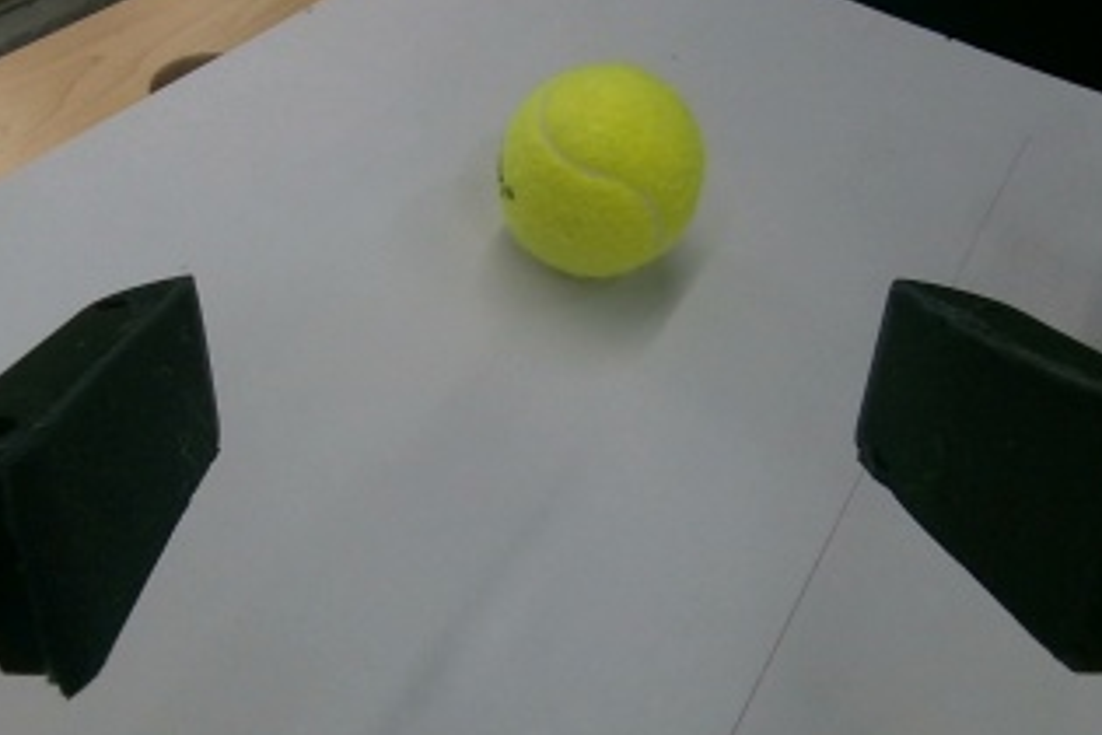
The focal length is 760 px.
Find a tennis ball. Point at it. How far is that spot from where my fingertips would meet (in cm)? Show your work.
Where the fingertips would meet: at (522, 348), depth ≈ 10.8 cm
Tennis ball: at (599, 148), depth ≈ 21.8 cm
Ahead = object depth − fingertip depth = 21.8 − 10.8 = 11.0 cm
Right of the fingertips ≈ 2.7 cm
Down from the fingertips ≈ -6.2 cm
Distance = √(ahead² + right² + down²) = √(11.0² + 2.7² + (-6.2)²) = 12.9 cm
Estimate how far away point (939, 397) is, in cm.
8.3
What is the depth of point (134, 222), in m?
0.267
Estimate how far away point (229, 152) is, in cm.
29.2
